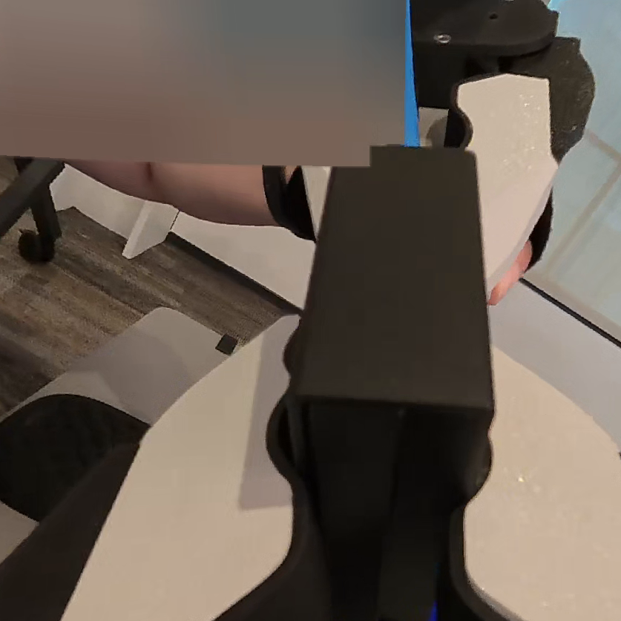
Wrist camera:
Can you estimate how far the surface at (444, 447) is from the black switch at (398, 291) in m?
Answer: 0.022
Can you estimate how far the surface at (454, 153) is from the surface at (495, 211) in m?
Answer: 0.042
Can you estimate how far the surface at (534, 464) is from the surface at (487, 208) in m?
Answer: 0.077
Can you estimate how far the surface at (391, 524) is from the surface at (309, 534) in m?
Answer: 0.013
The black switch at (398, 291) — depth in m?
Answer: 0.081
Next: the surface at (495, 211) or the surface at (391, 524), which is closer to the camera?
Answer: surface at (391, 524)
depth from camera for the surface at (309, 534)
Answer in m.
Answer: 0.076
